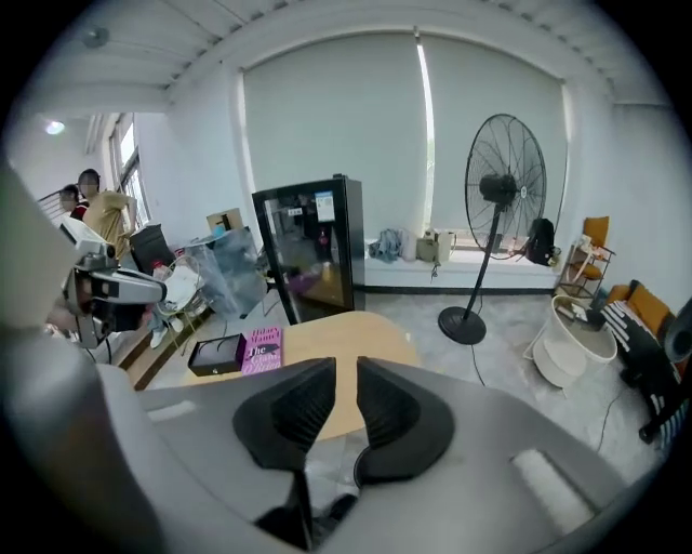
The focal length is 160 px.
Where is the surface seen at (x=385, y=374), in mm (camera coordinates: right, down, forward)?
(21, 53, 80)

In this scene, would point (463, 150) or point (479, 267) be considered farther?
point (479, 267)

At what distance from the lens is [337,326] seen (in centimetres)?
73.4

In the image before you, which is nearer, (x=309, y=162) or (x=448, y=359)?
(x=448, y=359)

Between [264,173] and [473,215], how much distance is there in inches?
79.85

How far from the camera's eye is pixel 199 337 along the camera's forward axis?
50.62 inches

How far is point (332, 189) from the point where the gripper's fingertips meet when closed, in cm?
59.7

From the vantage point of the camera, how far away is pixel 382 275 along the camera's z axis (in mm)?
1574

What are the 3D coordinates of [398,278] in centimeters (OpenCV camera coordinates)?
(51.4, 1.3, 155.4)

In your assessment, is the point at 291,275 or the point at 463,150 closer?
the point at 291,275

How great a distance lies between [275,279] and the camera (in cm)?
80.6

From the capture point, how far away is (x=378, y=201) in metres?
1.424

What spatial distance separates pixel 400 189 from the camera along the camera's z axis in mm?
1330

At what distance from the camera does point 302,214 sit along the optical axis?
2.054 feet

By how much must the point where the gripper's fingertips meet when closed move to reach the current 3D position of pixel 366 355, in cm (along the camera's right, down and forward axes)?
(8.3, 24.6, 47.9)

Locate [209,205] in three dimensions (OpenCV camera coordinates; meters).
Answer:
(-1.621, -0.857, 1.504)

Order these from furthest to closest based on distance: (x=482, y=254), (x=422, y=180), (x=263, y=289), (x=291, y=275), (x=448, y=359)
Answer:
(x=263, y=289), (x=482, y=254), (x=422, y=180), (x=448, y=359), (x=291, y=275)

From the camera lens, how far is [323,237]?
0.669m

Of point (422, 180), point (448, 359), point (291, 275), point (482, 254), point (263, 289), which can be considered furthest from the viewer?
point (263, 289)

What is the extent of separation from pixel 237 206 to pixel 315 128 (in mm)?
1102

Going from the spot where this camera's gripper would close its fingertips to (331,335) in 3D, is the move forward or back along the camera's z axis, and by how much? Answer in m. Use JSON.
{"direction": "forward", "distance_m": 0.580}

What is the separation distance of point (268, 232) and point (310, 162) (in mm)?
1070

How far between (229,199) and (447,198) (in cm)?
218.7

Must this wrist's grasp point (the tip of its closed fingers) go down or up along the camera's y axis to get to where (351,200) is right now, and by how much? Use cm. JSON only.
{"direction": "up", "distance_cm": 37.9}

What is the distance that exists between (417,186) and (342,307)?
1257 mm

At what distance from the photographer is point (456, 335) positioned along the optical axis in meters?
1.074

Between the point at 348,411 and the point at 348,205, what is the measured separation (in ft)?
2.367
